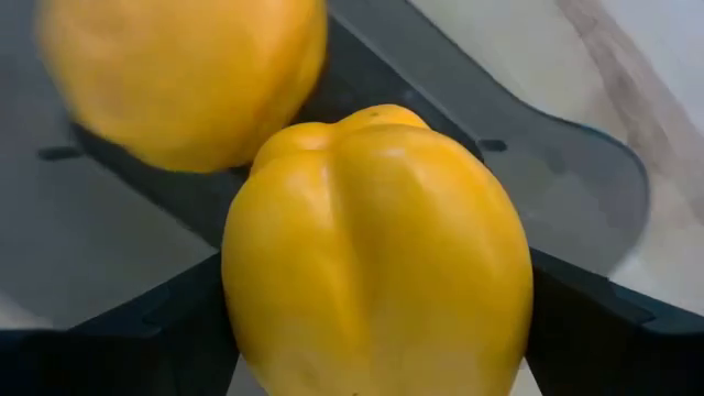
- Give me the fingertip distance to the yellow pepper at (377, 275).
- approximately 3.8 cm
